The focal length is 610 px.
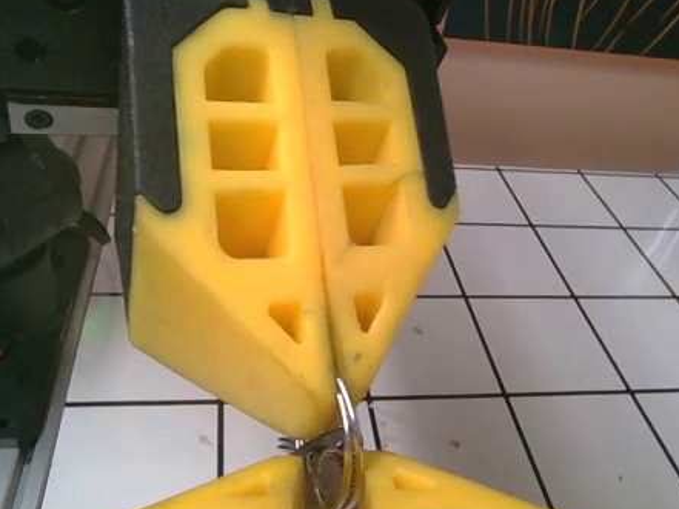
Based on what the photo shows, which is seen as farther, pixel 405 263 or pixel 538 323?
pixel 538 323

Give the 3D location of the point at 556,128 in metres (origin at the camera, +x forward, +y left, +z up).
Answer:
(0.743, -0.261, 0.152)

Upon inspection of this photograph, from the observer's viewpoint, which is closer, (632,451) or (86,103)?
(86,103)

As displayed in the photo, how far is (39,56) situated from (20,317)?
30.9 centimetres

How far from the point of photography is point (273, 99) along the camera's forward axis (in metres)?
0.10

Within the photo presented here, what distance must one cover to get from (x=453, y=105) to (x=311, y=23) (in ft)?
2.08

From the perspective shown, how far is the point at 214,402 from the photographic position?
39.5cm

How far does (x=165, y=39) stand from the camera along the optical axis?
9.0 centimetres

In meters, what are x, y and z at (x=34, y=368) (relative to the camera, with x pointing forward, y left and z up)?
(0.385, 0.198, -0.074)

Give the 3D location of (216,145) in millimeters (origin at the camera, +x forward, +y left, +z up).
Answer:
(92, 19, 16)

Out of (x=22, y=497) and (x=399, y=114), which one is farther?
(x=22, y=497)

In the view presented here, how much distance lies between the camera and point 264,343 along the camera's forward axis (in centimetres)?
8.3

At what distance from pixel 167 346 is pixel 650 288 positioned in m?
0.55

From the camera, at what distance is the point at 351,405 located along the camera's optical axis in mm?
85

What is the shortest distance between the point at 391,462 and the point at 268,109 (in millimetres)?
55

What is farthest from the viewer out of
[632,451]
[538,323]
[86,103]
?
[538,323]

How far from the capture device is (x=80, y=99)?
0.13 m

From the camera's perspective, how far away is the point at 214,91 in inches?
3.78

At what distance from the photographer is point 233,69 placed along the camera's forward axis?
0.10m

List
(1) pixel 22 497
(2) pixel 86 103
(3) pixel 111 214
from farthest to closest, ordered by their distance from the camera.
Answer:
(3) pixel 111 214 → (1) pixel 22 497 → (2) pixel 86 103

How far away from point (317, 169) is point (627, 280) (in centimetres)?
53.8

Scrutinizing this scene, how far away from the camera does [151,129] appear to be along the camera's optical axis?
8.5 cm
